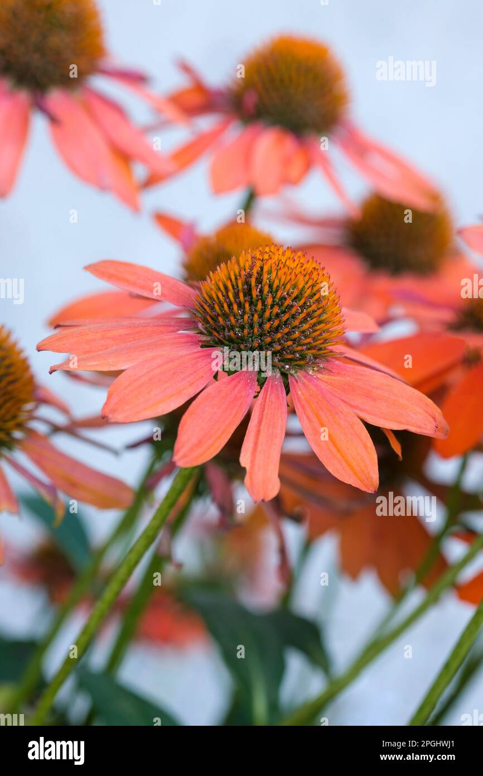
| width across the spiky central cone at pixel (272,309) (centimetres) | 3 |
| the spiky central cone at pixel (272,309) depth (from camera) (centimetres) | 31 |
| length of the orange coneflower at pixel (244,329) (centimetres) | 9 |
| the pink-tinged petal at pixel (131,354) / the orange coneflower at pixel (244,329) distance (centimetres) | 3 |
